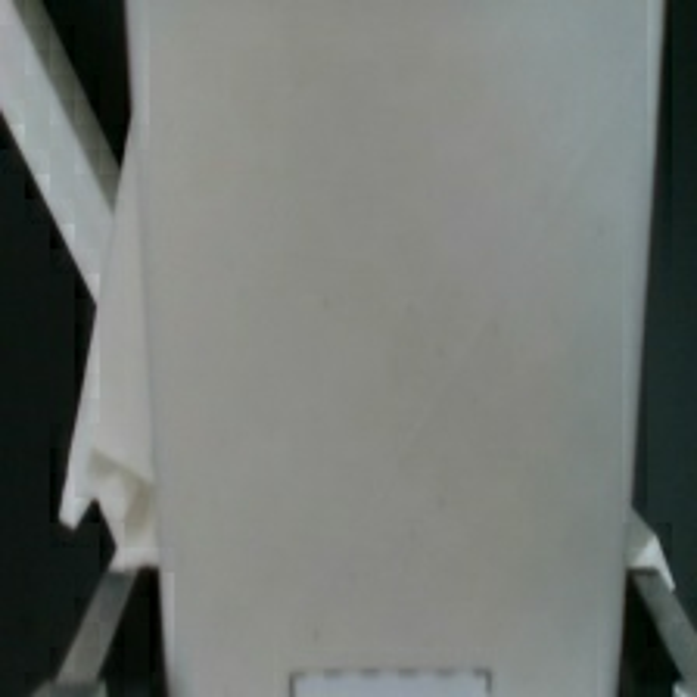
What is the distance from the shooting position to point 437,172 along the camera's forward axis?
2.41 inches

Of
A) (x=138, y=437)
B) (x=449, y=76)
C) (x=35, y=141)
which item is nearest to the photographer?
(x=449, y=76)

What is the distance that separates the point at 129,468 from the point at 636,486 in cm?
26.2

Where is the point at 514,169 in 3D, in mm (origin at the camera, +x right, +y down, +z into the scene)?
(20, -12, 61)

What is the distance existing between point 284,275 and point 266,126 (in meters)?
0.011

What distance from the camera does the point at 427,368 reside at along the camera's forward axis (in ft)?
0.212

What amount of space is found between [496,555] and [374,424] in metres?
0.020

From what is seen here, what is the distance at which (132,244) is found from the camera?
10.8 cm

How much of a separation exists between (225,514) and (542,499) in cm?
4.3

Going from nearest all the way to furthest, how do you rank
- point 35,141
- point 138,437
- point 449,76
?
point 449,76
point 138,437
point 35,141

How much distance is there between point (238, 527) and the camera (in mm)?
67

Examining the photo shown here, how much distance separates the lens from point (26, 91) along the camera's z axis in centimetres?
19.6

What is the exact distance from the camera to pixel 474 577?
6.8 centimetres

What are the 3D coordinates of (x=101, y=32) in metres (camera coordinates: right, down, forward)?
(-0.116, -0.080, 0.227)

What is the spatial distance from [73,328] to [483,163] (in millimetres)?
236

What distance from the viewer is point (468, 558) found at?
68mm

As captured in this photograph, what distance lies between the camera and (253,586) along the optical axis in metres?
0.068

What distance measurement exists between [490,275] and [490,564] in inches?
0.90

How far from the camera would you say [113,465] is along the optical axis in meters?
0.115

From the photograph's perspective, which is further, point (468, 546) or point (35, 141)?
point (35, 141)

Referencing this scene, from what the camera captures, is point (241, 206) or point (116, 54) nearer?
point (241, 206)

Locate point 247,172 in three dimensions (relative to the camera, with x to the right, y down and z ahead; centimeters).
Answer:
(-1.3, -1.2, 6.1)

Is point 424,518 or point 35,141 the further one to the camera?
point 35,141
